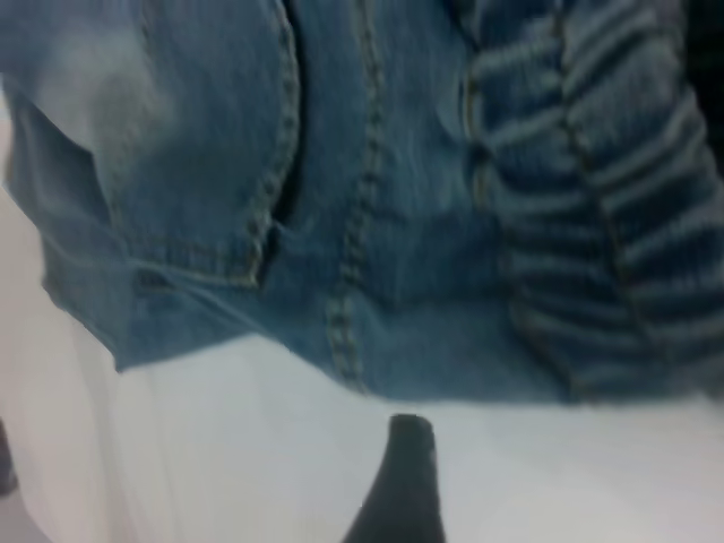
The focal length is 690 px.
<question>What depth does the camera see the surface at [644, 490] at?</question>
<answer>0.187 metres</answer>
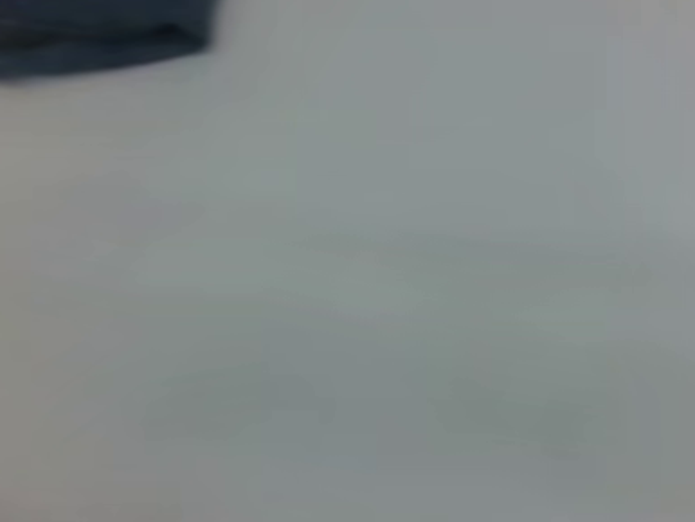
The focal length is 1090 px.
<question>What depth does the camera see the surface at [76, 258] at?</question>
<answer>0.556 metres</answer>
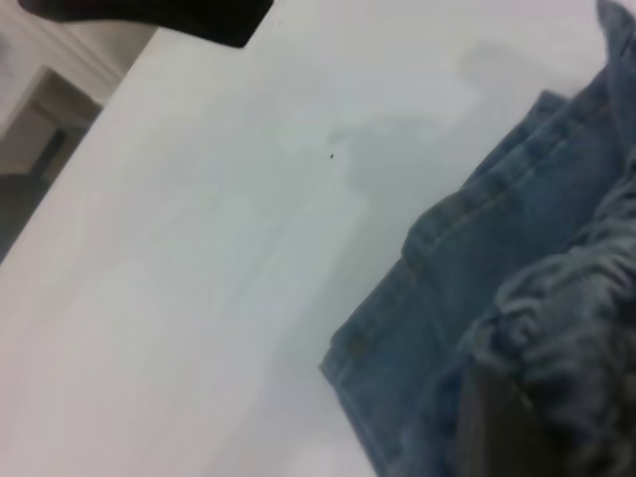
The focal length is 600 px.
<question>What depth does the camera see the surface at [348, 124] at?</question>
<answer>0.418 metres</answer>
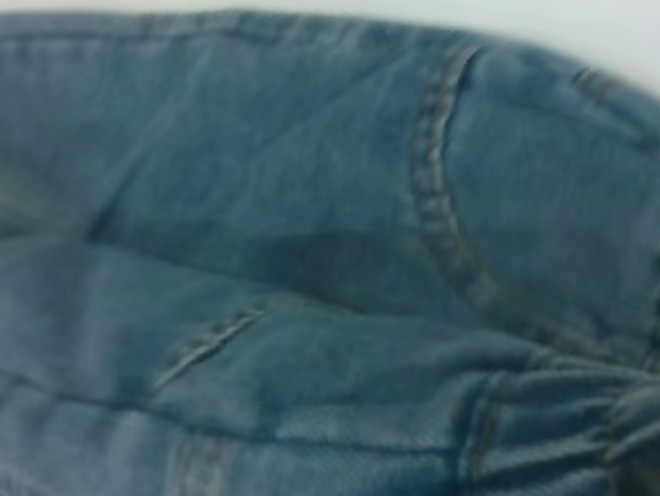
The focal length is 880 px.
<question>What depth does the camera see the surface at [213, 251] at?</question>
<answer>0.310 metres</answer>
